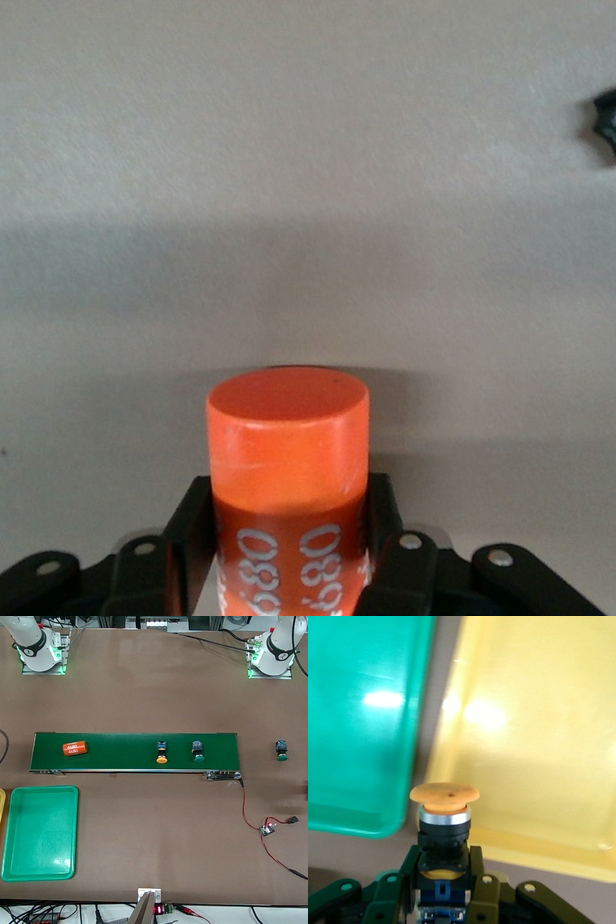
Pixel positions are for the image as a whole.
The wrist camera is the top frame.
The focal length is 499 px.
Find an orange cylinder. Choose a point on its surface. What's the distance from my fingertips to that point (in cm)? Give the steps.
Where the fingertips would meet: at (292, 501), depth ≈ 16.4 cm
Orange cylinder: at (290, 477), depth ≈ 12.4 cm
Ahead = object depth − fingertip depth = 12.4 − 16.4 = -4.0 cm
Right of the fingertips ≈ 0.2 cm
Down from the fingertips ≈ -2.2 cm
Straight-line distance = √(ahead² + right² + down²) = √((-4.0)² + 0.2² + (-2.2)²) = 4.6 cm
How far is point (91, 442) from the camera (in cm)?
17.6
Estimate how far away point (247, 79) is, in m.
0.146
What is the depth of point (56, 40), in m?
0.147
